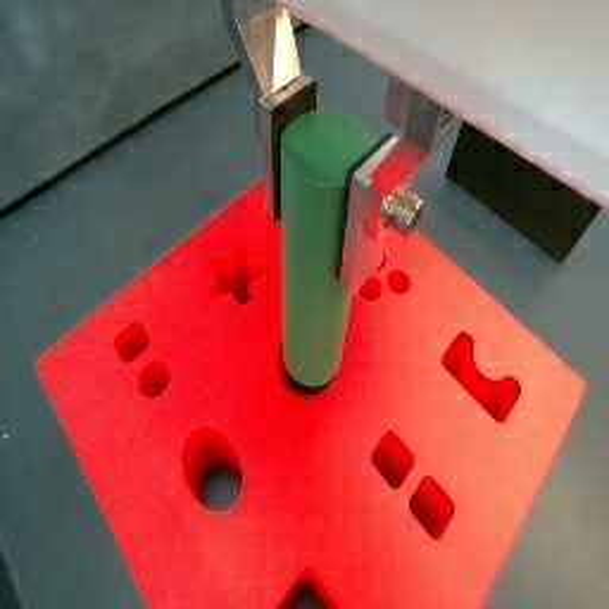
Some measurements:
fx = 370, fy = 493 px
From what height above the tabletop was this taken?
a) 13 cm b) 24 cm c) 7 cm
b
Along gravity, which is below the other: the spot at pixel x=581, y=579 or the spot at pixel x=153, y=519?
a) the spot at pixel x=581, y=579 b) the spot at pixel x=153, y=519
a
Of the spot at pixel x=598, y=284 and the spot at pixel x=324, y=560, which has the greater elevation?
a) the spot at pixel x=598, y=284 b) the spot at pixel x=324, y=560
b
